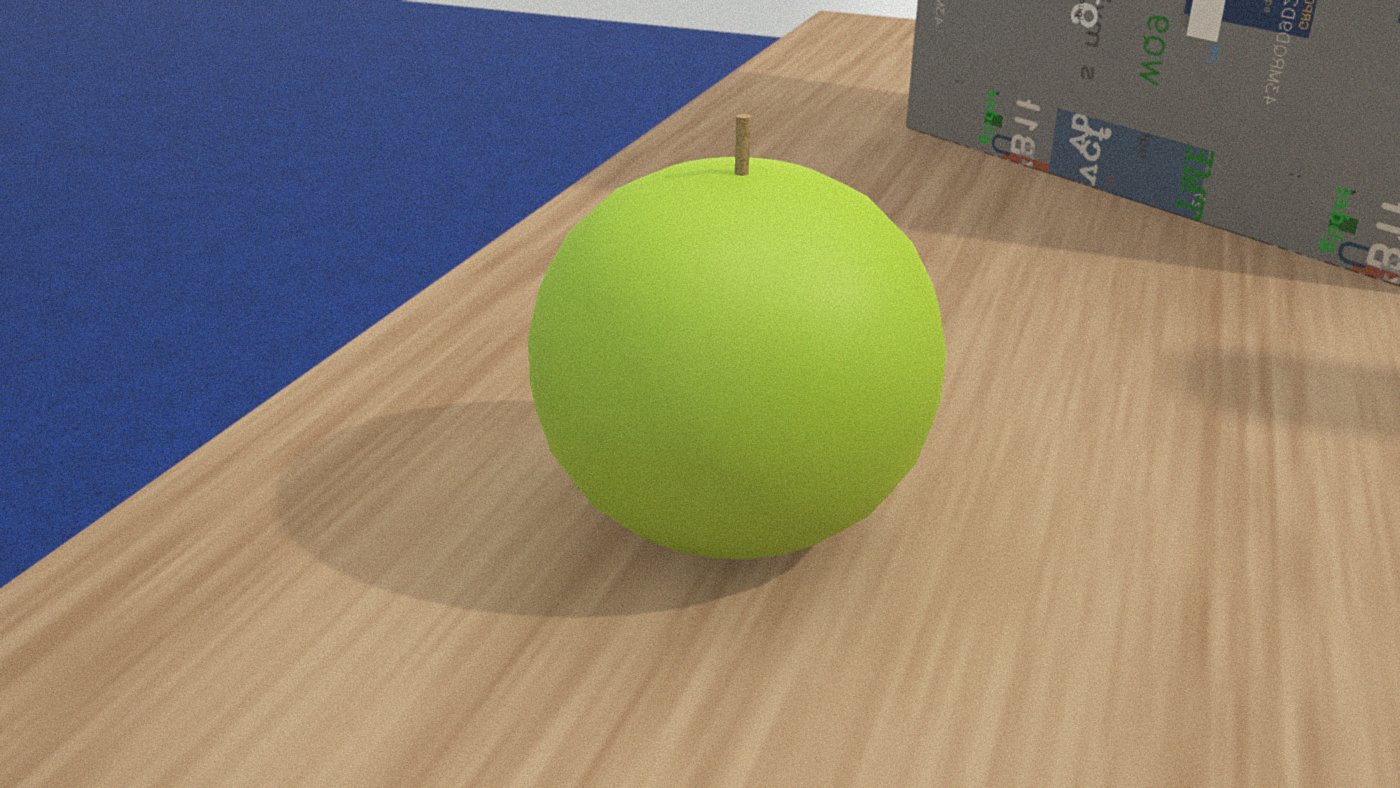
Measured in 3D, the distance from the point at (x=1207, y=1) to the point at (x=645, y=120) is 3472 millimeters.
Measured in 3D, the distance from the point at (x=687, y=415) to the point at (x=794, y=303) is 25 millimeters.
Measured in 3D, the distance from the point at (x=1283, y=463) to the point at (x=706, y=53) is 4397 millimeters.
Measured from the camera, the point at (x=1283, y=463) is 284 millimeters away.
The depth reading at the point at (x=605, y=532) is 256 millimeters.
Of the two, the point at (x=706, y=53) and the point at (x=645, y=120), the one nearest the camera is the point at (x=645, y=120).
